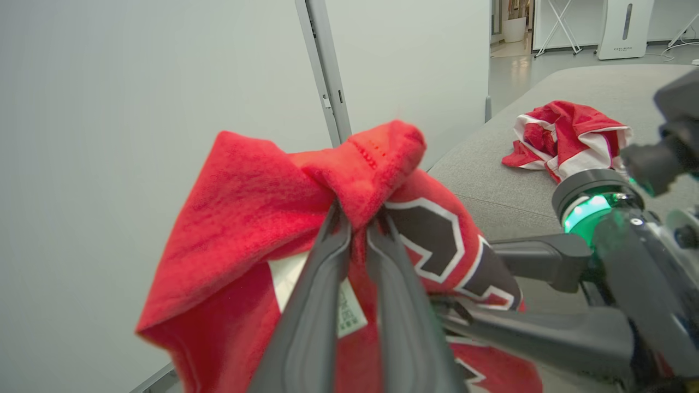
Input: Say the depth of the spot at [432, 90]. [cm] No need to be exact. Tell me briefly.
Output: Looks like 102 cm.
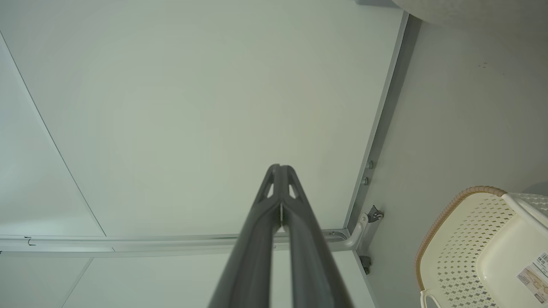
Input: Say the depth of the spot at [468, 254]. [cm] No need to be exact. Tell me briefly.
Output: Looks like 43 cm.
